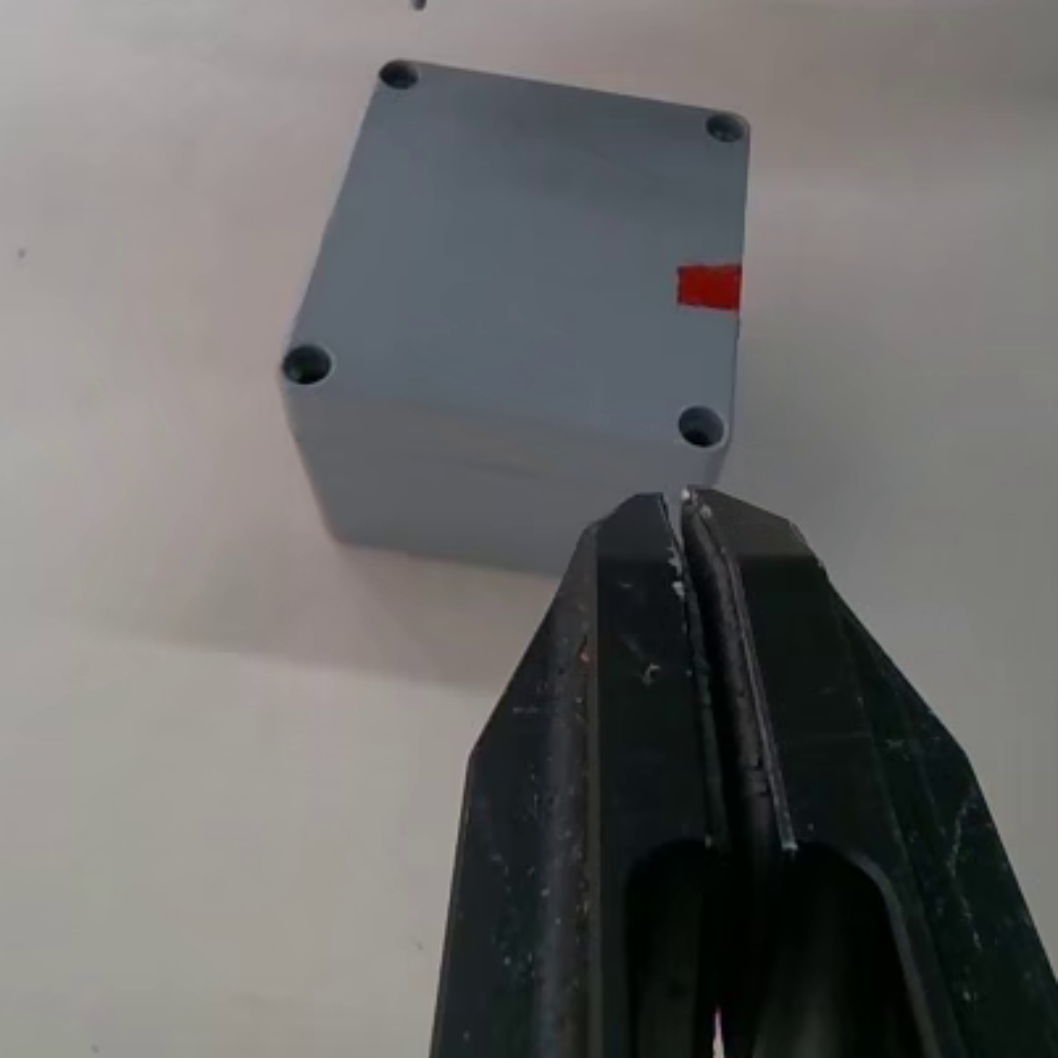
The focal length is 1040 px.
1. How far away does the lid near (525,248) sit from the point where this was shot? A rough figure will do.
About 17 centimeters from the camera.
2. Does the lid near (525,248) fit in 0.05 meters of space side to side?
no
